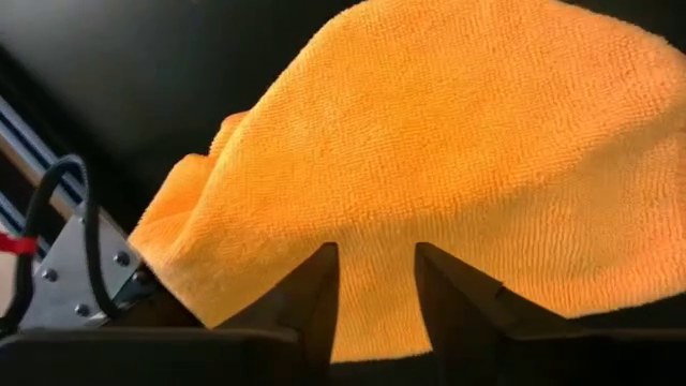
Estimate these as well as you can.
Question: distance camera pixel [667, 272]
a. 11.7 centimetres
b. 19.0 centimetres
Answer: a. 11.7 centimetres

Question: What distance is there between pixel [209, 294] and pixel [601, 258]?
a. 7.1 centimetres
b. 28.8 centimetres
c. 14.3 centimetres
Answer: c. 14.3 centimetres

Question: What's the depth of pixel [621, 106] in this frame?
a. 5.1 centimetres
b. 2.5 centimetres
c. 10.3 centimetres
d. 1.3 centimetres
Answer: c. 10.3 centimetres

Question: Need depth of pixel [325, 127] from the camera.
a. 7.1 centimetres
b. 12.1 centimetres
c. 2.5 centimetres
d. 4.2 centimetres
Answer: b. 12.1 centimetres

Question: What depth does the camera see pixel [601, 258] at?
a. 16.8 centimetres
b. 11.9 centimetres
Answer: b. 11.9 centimetres

